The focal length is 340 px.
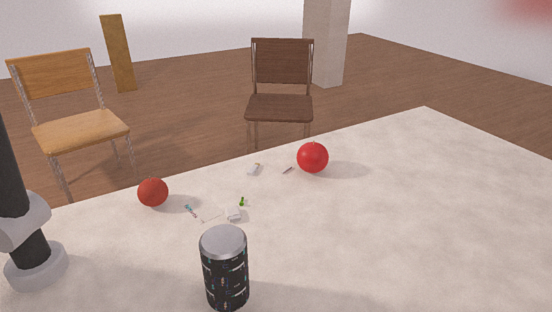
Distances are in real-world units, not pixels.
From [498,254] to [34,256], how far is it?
0.771m

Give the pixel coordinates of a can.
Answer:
[225, 267]

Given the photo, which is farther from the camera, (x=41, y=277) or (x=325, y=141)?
(x=325, y=141)

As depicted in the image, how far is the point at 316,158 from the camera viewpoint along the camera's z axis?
2.534ft

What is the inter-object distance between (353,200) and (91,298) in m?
0.512

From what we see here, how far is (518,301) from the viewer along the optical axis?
524 millimetres

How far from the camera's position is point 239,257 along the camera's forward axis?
451 millimetres

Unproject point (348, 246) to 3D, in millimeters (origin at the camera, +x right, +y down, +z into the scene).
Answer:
(132, 165, 617)

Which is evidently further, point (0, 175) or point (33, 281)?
point (33, 281)

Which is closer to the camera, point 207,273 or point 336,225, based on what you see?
point 207,273

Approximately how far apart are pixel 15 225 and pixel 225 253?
0.989 feet

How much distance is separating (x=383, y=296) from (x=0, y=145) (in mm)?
571

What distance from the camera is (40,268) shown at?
527 millimetres

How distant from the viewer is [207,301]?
1.673 feet

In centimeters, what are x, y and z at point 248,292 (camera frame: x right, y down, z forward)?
(-4.2, 20.7, 51.3)

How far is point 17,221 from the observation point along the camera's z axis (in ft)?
1.570

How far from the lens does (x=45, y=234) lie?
0.636m

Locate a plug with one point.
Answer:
[233,214]

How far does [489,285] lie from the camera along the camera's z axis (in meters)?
0.549
